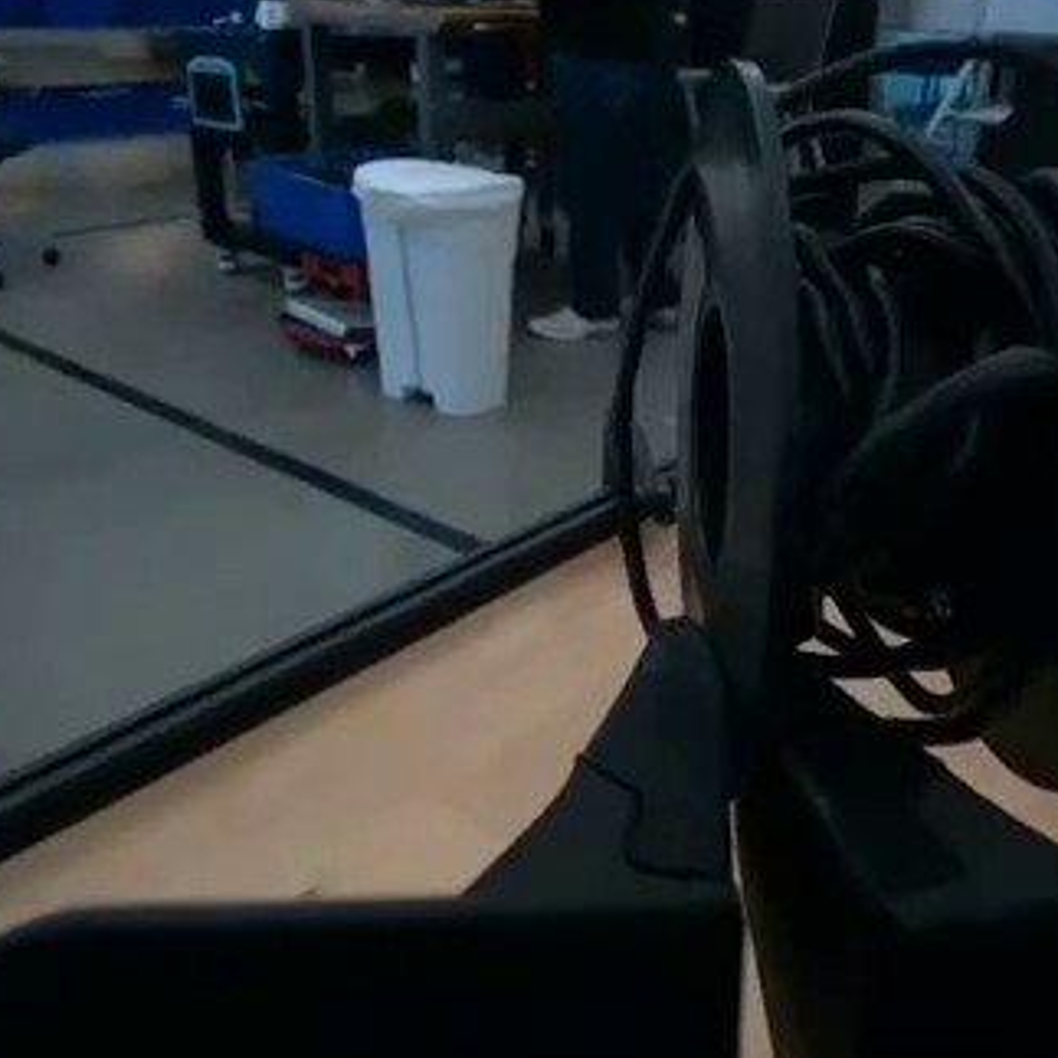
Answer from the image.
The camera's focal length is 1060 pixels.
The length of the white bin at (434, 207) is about 0.65 m.
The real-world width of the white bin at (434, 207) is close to 0.39 m.
